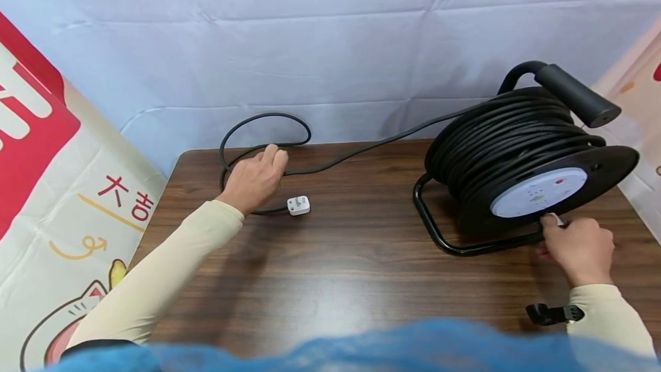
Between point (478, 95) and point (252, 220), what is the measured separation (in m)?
0.561

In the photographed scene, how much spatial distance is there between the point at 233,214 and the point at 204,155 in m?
0.485

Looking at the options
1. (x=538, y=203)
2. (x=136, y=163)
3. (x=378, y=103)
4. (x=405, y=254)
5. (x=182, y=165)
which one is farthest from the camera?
(x=182, y=165)

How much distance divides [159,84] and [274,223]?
0.408 m

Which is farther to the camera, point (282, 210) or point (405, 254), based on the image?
point (282, 210)

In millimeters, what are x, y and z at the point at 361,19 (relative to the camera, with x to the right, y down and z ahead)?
(49, -294, 476)

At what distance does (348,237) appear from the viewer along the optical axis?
0.595m

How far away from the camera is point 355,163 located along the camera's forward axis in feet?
2.381

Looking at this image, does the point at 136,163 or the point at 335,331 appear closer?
the point at 335,331

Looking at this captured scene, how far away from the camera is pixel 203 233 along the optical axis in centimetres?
39.9

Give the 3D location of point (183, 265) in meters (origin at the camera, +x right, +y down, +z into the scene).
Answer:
(-0.194, 0.116, 0.372)

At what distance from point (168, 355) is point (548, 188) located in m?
0.653

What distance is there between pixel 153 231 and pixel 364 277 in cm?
49.2

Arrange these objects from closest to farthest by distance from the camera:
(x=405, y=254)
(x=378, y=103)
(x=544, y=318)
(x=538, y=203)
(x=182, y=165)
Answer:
(x=544, y=318), (x=538, y=203), (x=405, y=254), (x=378, y=103), (x=182, y=165)

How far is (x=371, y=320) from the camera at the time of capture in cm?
48.3

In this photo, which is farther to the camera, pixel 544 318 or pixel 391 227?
pixel 391 227

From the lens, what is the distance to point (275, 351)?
0.465m

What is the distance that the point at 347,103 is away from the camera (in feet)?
2.093

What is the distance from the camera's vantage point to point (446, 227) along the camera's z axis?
22.67 inches

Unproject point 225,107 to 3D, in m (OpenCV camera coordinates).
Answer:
(-0.239, -0.198, 0.658)

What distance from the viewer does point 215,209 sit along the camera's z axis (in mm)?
427

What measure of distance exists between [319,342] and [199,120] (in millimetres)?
600

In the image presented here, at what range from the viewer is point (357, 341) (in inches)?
18.32
